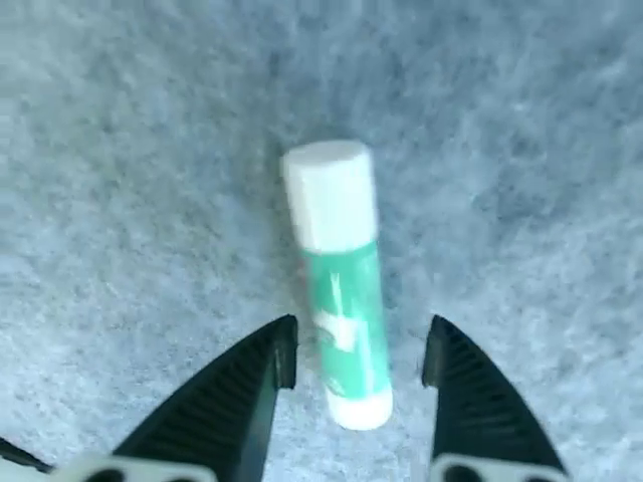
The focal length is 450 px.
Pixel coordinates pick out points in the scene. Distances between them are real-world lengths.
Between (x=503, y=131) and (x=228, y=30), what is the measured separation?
0.068 metres

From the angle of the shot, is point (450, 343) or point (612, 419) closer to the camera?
point (450, 343)

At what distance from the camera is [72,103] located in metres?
0.113

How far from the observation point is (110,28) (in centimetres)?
10.5

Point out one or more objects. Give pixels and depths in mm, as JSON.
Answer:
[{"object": "carpet", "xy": [122, 151], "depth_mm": 118}]

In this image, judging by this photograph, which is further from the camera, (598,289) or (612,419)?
(612,419)

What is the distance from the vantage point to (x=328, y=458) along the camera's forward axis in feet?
0.545

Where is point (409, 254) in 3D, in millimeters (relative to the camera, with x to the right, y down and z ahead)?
(21, 4, 125)

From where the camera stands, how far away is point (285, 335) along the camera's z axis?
116 mm

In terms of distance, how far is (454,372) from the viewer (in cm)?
10.2

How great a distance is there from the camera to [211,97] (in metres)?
0.110

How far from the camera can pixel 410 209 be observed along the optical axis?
119mm

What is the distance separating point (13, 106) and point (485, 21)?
116 millimetres

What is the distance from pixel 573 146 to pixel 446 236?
37mm

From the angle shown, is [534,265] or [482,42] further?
[534,265]

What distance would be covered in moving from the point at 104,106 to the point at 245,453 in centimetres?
8.8

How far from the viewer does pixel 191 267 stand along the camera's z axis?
0.133 meters

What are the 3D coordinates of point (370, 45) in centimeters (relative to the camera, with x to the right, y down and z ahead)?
(0.8, -4.4, 10.2)
